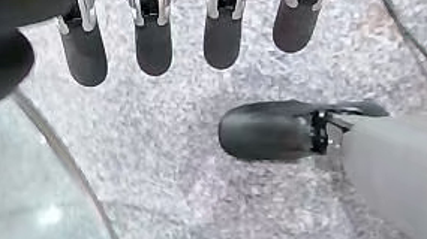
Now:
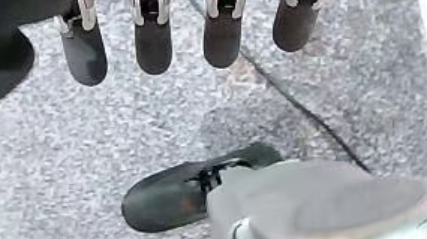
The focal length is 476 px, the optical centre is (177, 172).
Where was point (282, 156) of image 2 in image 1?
[388, 116]
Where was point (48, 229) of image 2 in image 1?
[139, 128]
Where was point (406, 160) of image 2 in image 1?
out of view
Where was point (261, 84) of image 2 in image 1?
[390, 39]
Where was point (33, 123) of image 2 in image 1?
hidden
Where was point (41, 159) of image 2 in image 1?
hidden
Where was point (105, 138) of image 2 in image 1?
hidden
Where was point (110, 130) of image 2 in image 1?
hidden
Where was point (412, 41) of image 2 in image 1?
out of view
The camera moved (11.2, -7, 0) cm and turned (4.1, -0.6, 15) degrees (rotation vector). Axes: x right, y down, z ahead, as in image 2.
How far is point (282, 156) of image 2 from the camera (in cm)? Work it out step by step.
In image 1: (388, 116)
Lens distortion: small
Corrected for the turn = (388, 116) rotated by (-4.1, 0.6, -15) degrees = (375, 97)
Shift in x = 375 - 282 = 93 px
Pixels from centre = 375 - 177 = 198 px
Depth = (focal length · move right - pixels from centre · move ahead) / shift = (476 · 11.2 - 198 · 0) / 93 = (5331.2 - 0) / 93 = 5331.2 / 93 = 57.3 cm
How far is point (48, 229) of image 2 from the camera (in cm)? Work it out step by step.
In image 1: (139, 128)
Lens distortion: small
Corrected for the turn = (139, 128) rotated by (-4.1, 0.6, -15) degrees = (138, 172)
Shift in x = 138 - 48 = 90 px
Pixels from centre = 138 - 177 = -39 px
Depth = (focal length · move right - pixels from centre · move ahead) / shift = (476 · 11.2 - (-39) · 0) / 90 = (5331.2 - 0) / 90 = 5331.2 / 90 = 59.2 cm
